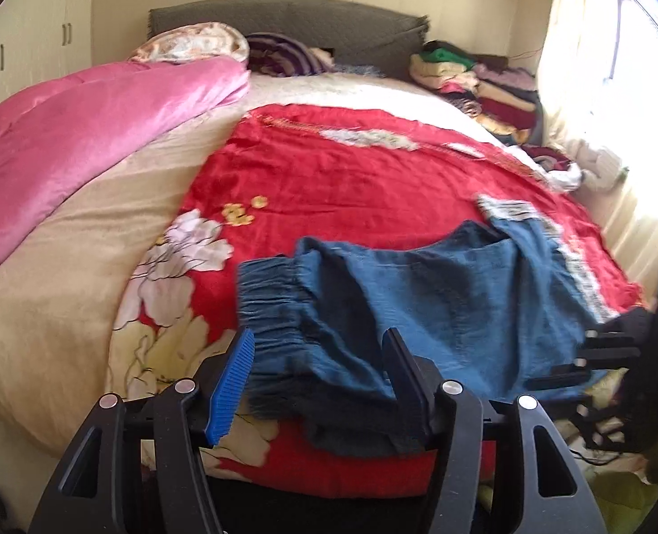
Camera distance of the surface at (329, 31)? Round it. 56 in.
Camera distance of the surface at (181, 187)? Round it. 13 in.
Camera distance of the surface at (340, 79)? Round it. 48 in.
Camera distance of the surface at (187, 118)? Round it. 21 in.
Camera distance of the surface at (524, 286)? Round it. 10 in.
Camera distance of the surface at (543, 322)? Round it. 9 in.
